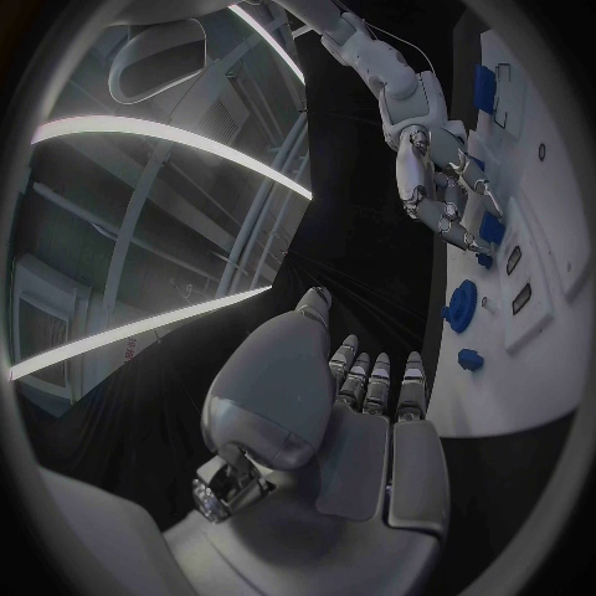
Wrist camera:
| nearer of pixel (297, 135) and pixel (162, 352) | pixel (162, 352) |
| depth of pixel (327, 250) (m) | 1.4 |
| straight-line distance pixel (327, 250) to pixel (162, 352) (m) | 1.3 |
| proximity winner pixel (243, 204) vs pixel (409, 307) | pixel (409, 307) |
